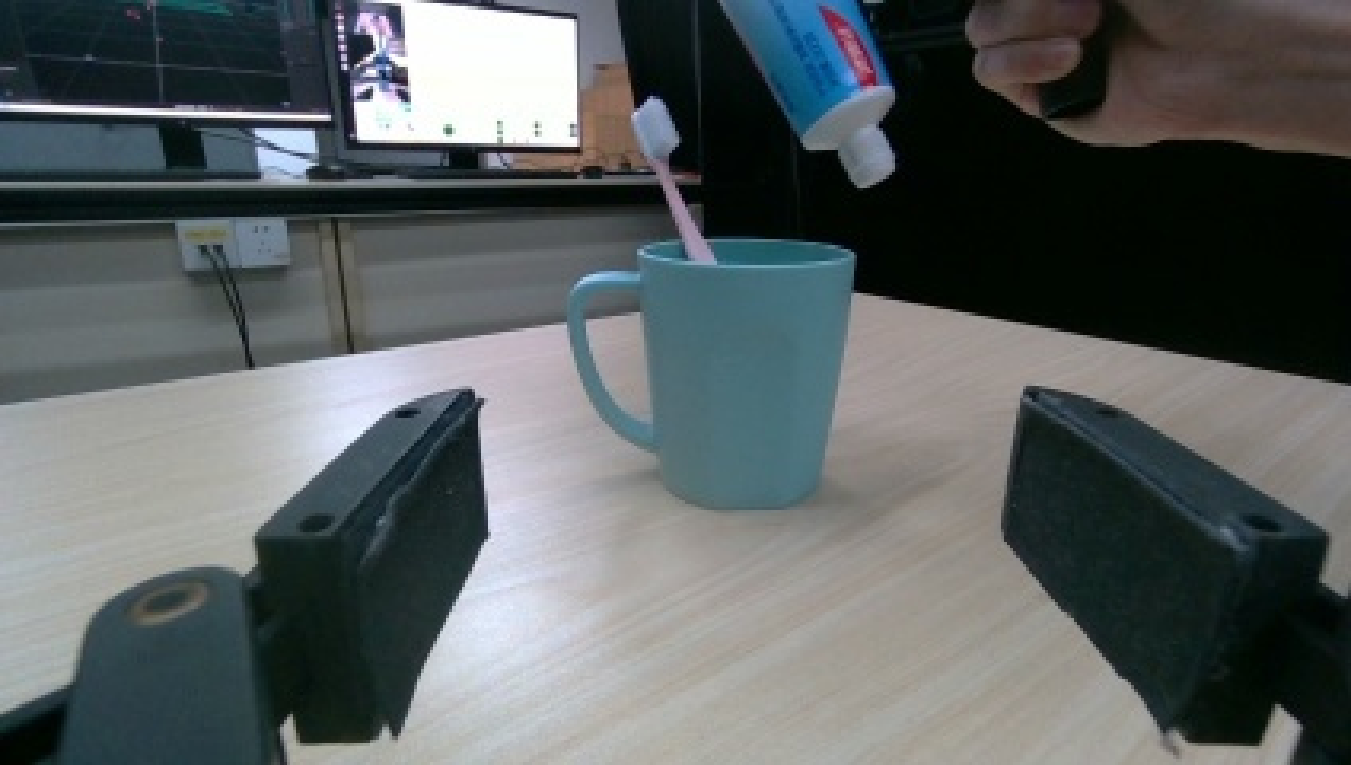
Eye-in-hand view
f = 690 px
Width-wise, the cup at (747, 310) comes in at 108 millimeters.
Measured from the camera, the cap at (865, 151) is 261 millimeters away.
